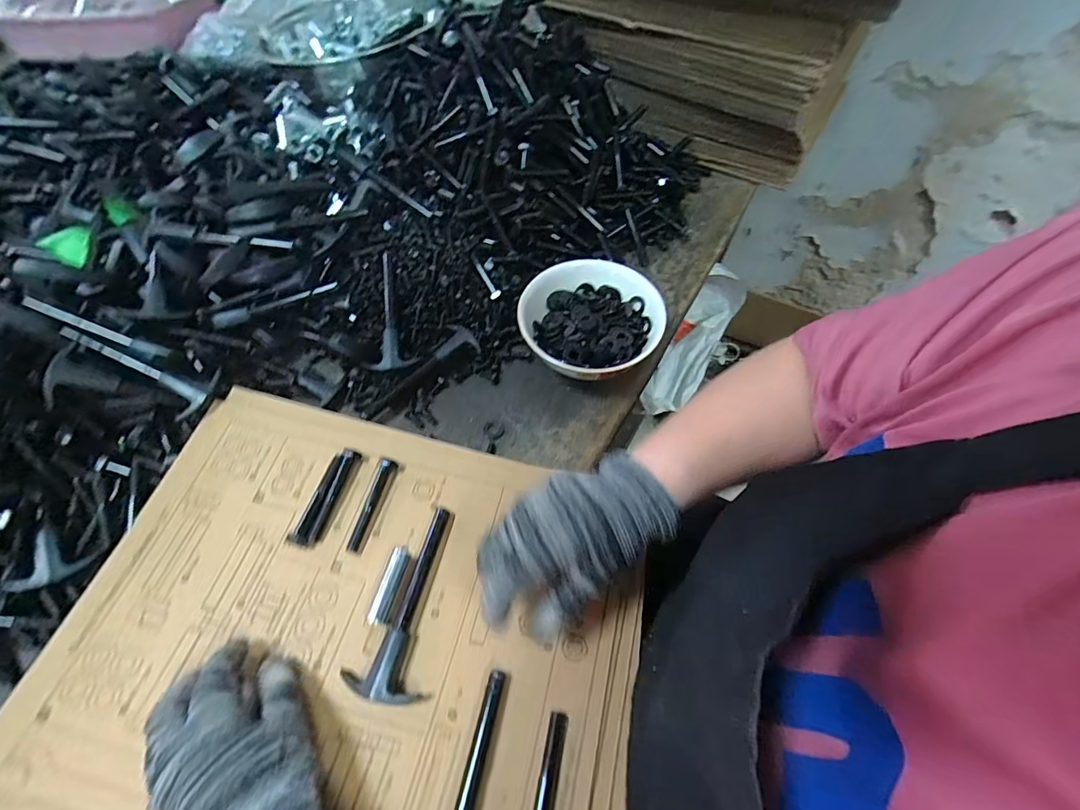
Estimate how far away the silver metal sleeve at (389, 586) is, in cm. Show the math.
Endpoints: (406, 547), (376, 625)
Real span ~ 6.0 cm
Span in pixels = sqrt((406 - 376)**2 + (625 - 547)**2) = 84 px
Focal length ~ 480 px
Distance = focal length * real span / span in pixels = 480 * 6.0 / 84 = 34.3 cm
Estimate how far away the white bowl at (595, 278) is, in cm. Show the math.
Endpoints: (516, 317), (666, 317)
Real span ~ 14.7 cm
Span in pixels = 666 - 516 = 150 px
Distance = focal length * real span / span in pixels = 480 * 14.7 / 150 = 47.0 cm
